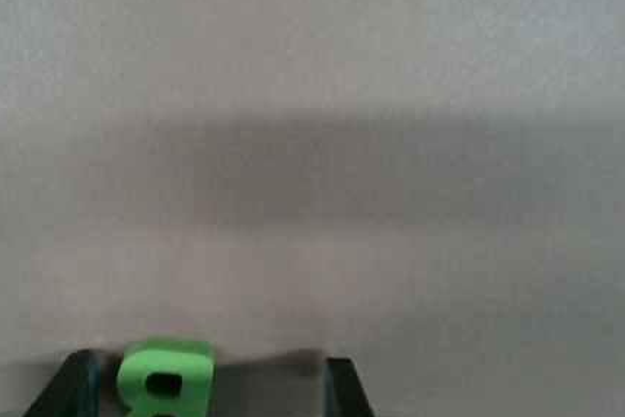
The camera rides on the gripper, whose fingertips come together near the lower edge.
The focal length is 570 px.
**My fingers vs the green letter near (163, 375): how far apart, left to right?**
Looks like 1.2 cm to the left.

